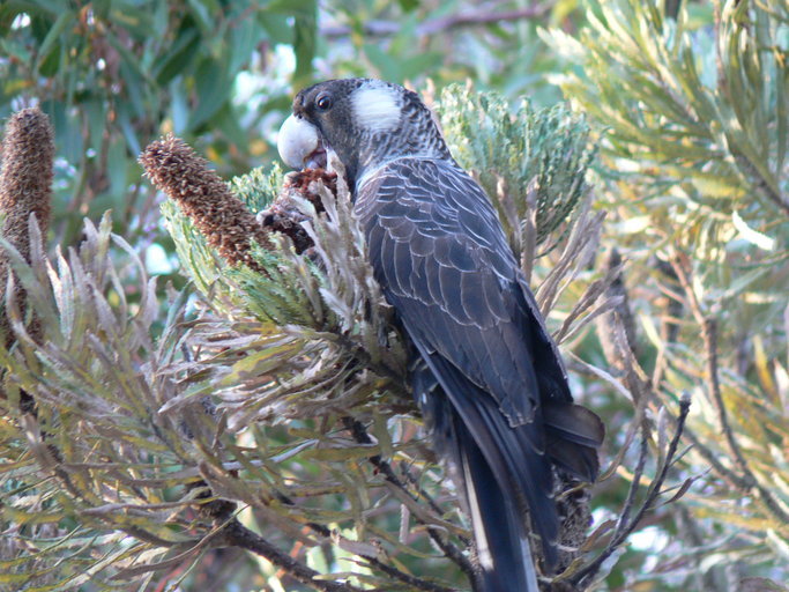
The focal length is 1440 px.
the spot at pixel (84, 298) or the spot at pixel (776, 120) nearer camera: spot at pixel (84, 298)
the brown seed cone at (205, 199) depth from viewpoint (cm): 109
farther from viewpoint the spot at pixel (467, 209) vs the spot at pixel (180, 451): spot at pixel (467, 209)
